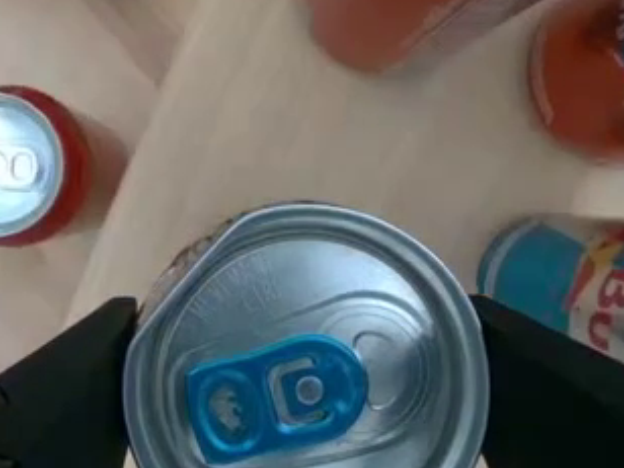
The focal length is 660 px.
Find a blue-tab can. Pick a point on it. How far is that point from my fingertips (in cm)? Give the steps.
Where the fingertips would meet: at (306, 320), depth ≈ 10.9 cm
Blue-tab can: at (304, 375), depth ≈ 9.1 cm
Ahead = object depth - fingertip depth = 9.1 - 10.9 = -1.8 cm
Right of the fingertips ≈ -0.2 cm
Down from the fingertips ≈ 0.5 cm
Distance = √(ahead² + right² + down²) = √((-1.8)² + (-0.2)² + 0.5²) = 1.9 cm
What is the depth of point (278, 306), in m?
0.093
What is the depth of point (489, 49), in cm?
22.4
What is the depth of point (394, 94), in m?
0.224
